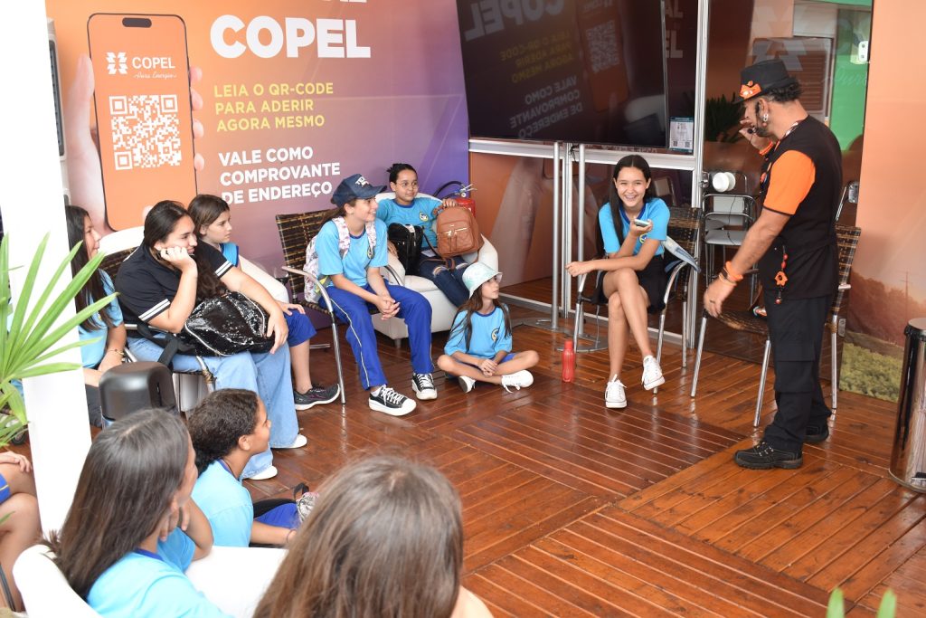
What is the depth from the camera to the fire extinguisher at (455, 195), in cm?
728.1
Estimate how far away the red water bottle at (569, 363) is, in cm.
562.9
